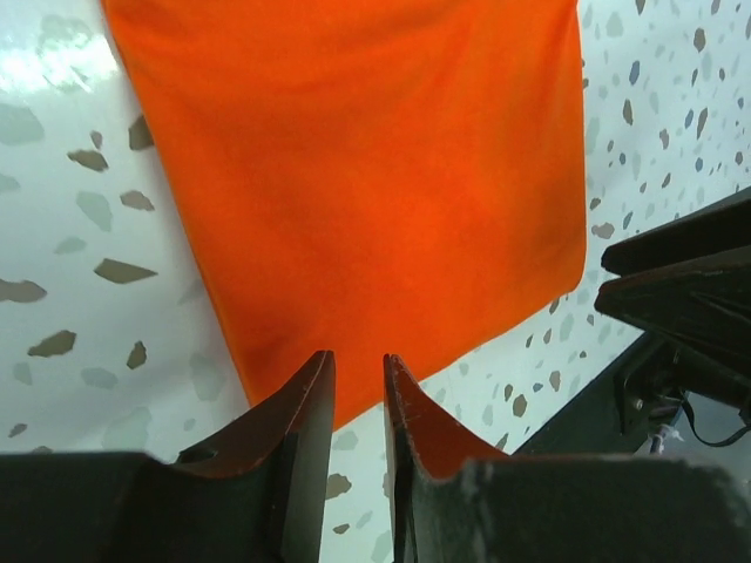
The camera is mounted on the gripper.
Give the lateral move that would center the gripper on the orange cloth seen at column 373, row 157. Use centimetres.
right by 0.5
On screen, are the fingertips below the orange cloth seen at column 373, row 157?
yes
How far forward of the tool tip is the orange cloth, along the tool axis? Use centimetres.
8.4
